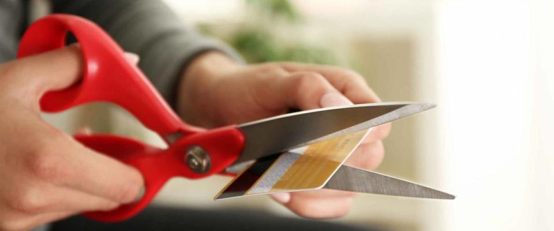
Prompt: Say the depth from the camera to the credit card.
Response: 380 mm

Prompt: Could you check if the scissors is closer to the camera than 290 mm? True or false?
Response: False

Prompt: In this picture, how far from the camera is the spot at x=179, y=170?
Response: 451 mm

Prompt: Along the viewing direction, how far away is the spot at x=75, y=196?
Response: 418 mm

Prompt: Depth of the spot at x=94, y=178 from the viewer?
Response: 409 mm

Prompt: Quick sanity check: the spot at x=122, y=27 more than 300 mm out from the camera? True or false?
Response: True

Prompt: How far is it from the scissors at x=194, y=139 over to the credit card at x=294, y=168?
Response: 78 mm

